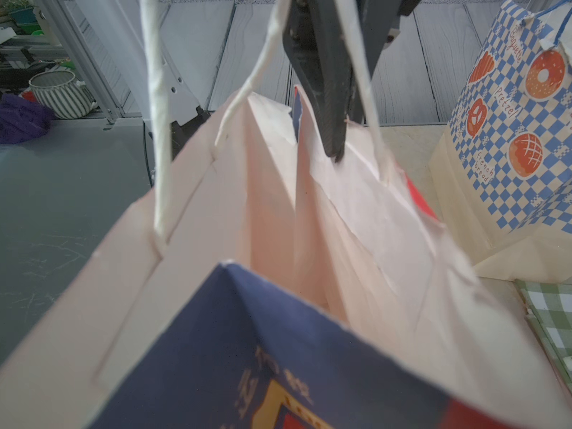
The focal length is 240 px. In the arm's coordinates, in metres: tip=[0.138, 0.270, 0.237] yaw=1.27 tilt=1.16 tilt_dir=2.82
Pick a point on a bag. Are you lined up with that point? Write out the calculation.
Bag: pixel (545, 161)
Where the gripper would land, going straight down: (302, 414)
Gap right in the picture ≈ 0.245 m
Gap up in the picture ≈ 0.189 m
Picture right, in the arm's axes = (cos(yaw), sin(yaw)) = (cos(1.27), sin(1.27)) = (0.296, 0.955)
Picture up, in the arm's axes = (-sin(yaw), cos(yaw)) = (-0.955, 0.296)
Move = gap right × picture right + gap up × picture up = 0.245 × (0.296, 0.955) + 0.189 × (-0.955, 0.296) = (-0.108, 0.290) m
Goal = tip + move = (0.138, 0.270) + (-0.108, 0.290) = (0.030, 0.560) m
Distance to move = √((-0.108)² + 0.290²) = 0.309 m
Lined up (within 0.02 m)? 0.309 ≥ 0.02, so no
